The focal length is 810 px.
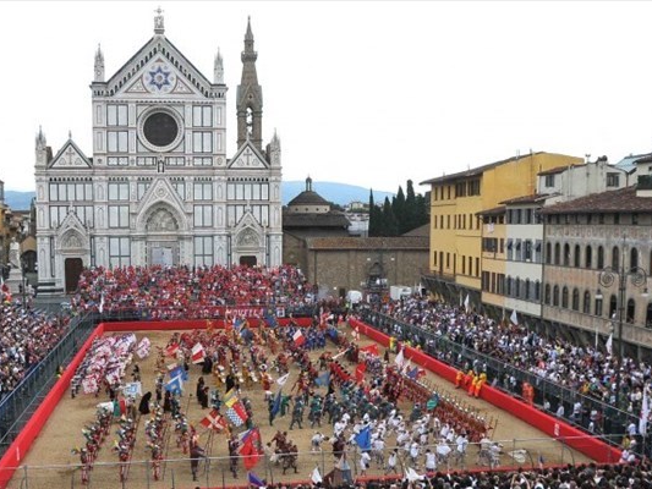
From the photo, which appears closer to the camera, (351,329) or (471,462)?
(471,462)

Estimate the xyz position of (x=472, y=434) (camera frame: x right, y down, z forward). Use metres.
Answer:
(5.25, 6.80, 29.04)

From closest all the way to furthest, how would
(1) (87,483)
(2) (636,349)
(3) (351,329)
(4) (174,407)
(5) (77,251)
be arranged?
(1) (87,483)
(4) (174,407)
(2) (636,349)
(3) (351,329)
(5) (77,251)

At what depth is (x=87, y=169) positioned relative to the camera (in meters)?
77.5

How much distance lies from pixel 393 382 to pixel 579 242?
15.4m

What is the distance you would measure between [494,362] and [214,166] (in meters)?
47.3

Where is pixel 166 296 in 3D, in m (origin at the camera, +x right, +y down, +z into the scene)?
(-12.50, 4.09, 64.19)

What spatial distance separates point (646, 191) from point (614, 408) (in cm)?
1737

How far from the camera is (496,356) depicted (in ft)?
134

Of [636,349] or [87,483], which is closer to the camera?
[87,483]

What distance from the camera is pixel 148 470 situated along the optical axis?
25.4 meters

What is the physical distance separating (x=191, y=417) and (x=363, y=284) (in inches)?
1699

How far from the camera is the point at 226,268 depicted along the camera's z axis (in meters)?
75.8

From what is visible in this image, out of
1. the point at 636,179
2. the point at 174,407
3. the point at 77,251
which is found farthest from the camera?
the point at 77,251

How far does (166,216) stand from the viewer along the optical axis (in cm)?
7935

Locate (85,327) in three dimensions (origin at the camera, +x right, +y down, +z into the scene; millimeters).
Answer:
(-15851, 5432, 53795)

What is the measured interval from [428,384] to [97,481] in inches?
699

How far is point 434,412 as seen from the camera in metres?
32.5

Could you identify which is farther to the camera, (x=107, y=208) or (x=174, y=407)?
(x=107, y=208)

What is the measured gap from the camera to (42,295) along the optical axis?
7645 cm

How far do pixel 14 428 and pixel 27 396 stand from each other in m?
4.18

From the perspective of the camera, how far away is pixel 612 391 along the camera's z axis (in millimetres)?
31547

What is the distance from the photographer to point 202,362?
144ft
